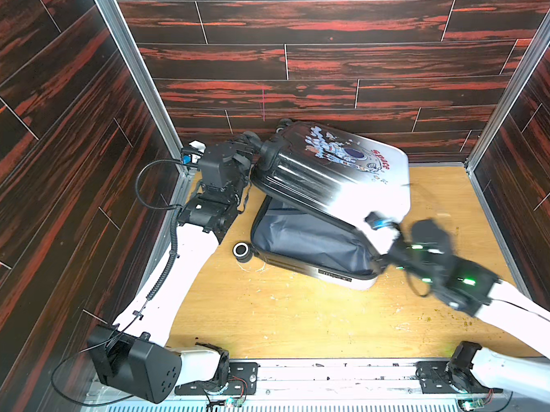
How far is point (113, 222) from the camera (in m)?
0.832
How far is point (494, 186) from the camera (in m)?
1.111
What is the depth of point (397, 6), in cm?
78.9
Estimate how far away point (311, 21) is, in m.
0.815
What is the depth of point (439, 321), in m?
0.848
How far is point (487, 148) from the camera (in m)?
1.160
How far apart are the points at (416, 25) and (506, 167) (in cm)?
57.3
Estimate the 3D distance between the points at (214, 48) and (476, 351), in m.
1.036
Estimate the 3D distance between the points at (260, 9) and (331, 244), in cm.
70.5
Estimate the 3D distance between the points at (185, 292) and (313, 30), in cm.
74.4
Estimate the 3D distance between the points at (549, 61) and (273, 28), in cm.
78.6
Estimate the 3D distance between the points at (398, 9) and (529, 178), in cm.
63.8
